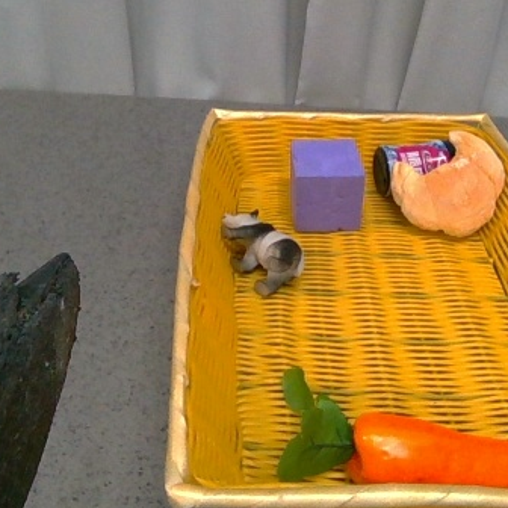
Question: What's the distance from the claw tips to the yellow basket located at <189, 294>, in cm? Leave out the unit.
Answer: 28.4

